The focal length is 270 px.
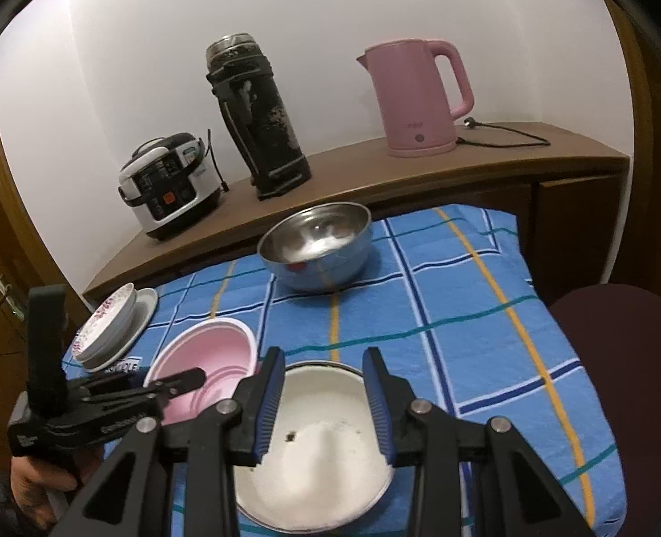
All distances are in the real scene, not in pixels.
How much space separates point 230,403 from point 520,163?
0.497 m

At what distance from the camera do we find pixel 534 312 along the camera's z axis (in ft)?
0.616

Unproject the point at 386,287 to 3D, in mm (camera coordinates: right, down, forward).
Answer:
(57, 19, 275)

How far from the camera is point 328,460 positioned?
0.151 m

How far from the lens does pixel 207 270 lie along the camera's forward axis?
427 millimetres

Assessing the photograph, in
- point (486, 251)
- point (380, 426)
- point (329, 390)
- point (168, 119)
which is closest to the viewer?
point (380, 426)

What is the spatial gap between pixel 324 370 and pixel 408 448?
4.16 inches

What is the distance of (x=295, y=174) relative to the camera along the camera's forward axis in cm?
48.9

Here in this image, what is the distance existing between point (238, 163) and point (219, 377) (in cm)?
69.1

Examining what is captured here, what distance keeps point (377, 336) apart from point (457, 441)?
0.168 m

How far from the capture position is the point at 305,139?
71.6 cm

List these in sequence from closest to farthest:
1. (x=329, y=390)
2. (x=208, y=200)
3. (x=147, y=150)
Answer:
(x=329, y=390) < (x=147, y=150) < (x=208, y=200)

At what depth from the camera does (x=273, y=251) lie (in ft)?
1.046

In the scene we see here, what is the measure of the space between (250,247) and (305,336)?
0.253 m

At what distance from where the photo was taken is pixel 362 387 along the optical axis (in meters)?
0.150

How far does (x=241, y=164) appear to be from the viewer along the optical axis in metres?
0.752

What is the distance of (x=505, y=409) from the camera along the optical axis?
13.8 centimetres

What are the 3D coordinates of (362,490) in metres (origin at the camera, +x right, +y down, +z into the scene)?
(0.021, 0.134, 0.124)

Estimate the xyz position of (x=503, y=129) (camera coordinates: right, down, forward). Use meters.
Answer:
(0.445, -0.363, 0.530)

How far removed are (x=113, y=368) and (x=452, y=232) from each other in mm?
510

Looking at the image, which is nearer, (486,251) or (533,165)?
(486,251)

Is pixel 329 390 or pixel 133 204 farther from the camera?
pixel 133 204

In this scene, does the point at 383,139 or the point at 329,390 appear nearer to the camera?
the point at 329,390
